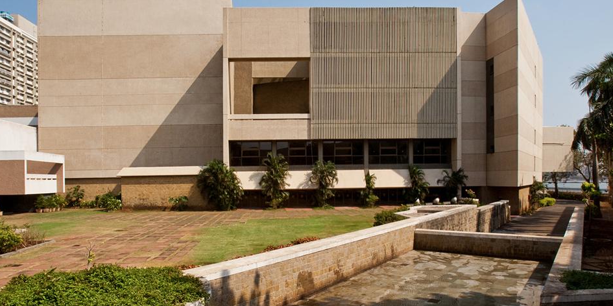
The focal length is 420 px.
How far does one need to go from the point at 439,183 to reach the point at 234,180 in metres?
14.6

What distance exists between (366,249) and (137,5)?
27180 millimetres

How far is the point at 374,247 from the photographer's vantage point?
1231 centimetres

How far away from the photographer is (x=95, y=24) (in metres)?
30.3

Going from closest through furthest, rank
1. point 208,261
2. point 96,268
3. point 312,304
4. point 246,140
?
point 96,268
point 312,304
point 208,261
point 246,140

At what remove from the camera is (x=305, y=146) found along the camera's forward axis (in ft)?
100.0

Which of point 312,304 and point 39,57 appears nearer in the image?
point 312,304

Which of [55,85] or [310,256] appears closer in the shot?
[310,256]

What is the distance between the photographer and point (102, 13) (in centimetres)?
3028

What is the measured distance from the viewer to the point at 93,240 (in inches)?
586

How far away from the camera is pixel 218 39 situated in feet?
101

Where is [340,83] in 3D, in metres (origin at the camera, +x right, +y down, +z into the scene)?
(2.38, -4.85, 29.25)

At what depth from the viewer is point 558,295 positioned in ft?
23.2

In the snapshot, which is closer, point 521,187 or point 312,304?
point 312,304

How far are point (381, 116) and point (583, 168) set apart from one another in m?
49.4

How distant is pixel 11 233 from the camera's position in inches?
481

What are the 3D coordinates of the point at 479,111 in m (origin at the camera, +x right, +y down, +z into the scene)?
(12.74, -3.06, 31.36)

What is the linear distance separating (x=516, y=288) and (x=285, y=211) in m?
18.1

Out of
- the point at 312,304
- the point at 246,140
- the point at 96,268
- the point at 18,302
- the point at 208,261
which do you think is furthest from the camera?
the point at 246,140

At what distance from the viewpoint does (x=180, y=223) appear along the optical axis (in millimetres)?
20126

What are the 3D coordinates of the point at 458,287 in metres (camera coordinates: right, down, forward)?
(3.71, 3.28, 10.48)

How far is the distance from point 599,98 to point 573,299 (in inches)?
1036

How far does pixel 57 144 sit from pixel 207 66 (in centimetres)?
1264
